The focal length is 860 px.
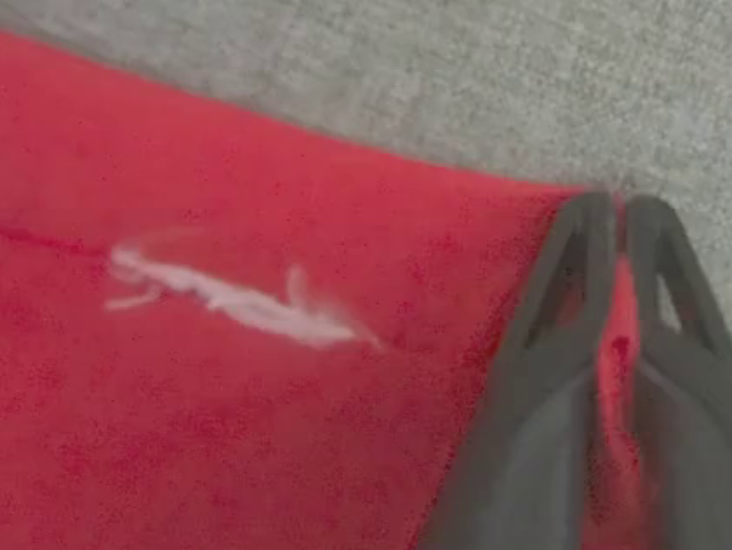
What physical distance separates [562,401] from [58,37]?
0.067 m

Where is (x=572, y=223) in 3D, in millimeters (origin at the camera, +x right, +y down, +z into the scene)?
(22, -5, 90)

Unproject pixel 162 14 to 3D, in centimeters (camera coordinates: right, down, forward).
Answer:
(-2.2, -2.9, 10.0)

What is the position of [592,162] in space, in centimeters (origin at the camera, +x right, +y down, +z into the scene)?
(2.6, -1.3, 9.9)

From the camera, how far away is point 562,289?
8.6cm

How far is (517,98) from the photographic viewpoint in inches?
3.89

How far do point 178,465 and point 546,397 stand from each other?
45mm

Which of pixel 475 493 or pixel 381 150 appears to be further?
pixel 381 150

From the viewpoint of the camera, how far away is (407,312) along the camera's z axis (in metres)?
0.099

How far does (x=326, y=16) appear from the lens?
0.099 m

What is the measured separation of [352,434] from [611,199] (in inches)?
1.49

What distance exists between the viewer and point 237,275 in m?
0.099

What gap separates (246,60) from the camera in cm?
10.0

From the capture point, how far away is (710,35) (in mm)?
98

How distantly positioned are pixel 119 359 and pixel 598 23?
0.064 metres

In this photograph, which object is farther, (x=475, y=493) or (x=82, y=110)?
(x=82, y=110)

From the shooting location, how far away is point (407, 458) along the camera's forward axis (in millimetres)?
100

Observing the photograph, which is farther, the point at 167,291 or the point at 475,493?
the point at 167,291

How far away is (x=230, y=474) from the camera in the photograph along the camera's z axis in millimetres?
100

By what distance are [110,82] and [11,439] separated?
0.037 m
